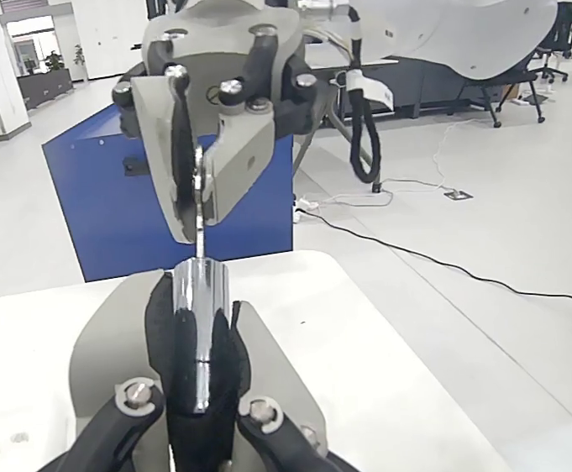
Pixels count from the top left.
Along the camera's viewing axis, the spot at <78, 270> is 1.89 m out.
Along the camera's viewing axis, the spot at <26, 116> is 5.73 m out.
Along the camera's viewing axis, the spot at <202, 348> is 0.11 m out.
Along the camera's viewing axis, the spot at <69, 70> is 6.59 m out.
Along the camera's viewing axis, the spot at <107, 146> is 0.63 m out.
Along the camera's viewing axis, the spot at <558, 300> is 1.66 m out.
